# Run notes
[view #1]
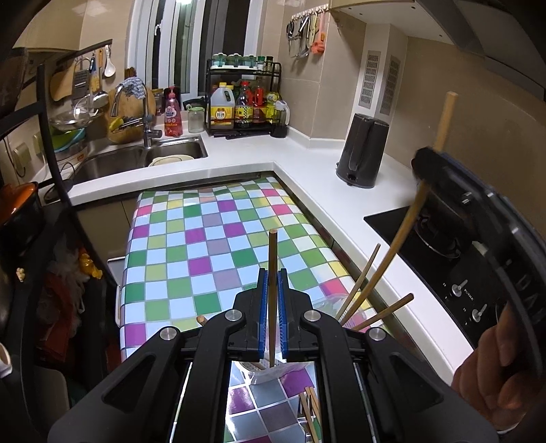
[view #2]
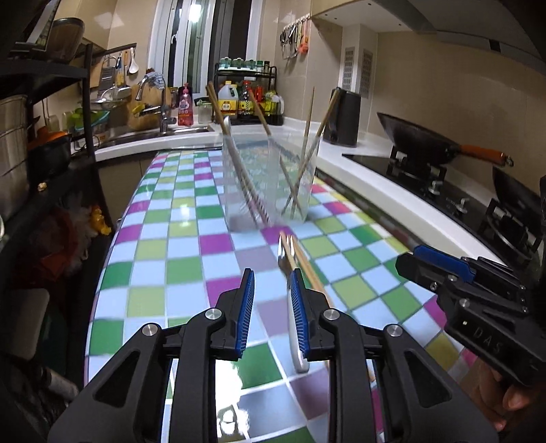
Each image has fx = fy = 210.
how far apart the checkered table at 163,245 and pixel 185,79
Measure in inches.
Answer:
~54.5 inches.
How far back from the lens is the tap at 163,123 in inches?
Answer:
~40.4 inches.
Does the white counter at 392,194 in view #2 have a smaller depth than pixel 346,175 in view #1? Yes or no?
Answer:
Yes.
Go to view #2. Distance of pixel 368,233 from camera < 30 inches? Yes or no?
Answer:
Yes.
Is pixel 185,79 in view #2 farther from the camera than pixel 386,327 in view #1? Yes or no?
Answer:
Yes.
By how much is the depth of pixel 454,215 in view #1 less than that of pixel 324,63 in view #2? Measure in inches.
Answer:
21.2 inches.
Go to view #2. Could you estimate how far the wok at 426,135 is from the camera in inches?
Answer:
~16.1 inches.
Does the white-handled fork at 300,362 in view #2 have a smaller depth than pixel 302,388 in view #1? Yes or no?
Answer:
Yes.
